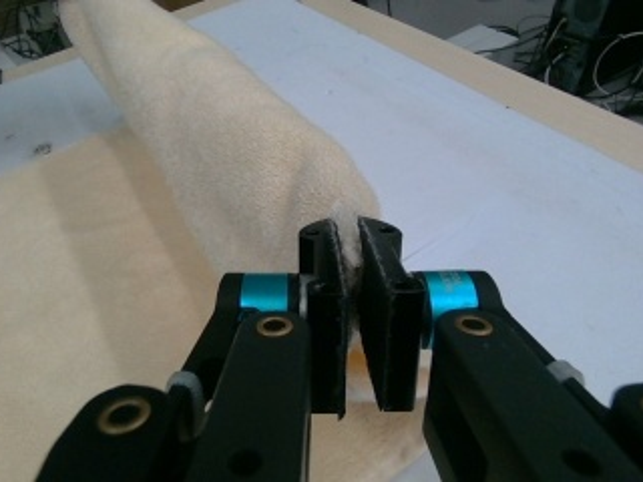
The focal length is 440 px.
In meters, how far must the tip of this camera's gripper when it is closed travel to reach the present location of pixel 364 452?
0.117

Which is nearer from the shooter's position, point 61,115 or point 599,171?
point 599,171

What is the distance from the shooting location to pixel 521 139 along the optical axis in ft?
1.064

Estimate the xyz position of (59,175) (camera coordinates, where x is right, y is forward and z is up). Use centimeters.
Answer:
(-21.6, 34.8, 5.4)

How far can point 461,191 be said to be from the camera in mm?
293

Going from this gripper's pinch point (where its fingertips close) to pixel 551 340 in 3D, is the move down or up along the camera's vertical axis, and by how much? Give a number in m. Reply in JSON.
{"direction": "down", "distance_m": 0.043}

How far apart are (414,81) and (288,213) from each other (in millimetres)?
294

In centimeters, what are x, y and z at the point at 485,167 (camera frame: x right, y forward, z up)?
(11.3, 30.7, 5.1)

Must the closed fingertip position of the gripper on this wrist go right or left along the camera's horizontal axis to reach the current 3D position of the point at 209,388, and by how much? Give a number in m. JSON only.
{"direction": "left", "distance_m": 0.022}

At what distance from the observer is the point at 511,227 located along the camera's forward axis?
0.882 ft

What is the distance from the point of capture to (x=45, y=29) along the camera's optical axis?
1.858m

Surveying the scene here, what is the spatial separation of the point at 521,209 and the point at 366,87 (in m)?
0.185

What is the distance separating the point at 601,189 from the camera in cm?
28.4

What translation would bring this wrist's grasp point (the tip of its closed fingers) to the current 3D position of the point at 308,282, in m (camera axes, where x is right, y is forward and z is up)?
(-0.006, -0.026, -0.002)

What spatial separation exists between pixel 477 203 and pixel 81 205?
0.283 metres

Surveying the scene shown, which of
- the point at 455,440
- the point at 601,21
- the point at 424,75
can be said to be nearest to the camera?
the point at 455,440

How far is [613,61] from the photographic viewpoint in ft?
4.725

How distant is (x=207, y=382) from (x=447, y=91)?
0.362 metres

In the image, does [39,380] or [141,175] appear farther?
[141,175]

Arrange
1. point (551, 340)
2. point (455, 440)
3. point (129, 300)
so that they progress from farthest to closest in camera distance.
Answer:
1. point (129, 300)
2. point (551, 340)
3. point (455, 440)

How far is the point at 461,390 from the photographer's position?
63mm

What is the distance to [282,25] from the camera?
0.504 m

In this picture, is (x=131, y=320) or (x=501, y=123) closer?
(x=131, y=320)

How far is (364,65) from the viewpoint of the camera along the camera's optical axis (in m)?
0.419

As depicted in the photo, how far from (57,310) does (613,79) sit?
70.11 inches

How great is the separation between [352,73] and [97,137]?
241mm

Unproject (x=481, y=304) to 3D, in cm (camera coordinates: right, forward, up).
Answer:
(2.9, 8.2, -1.2)
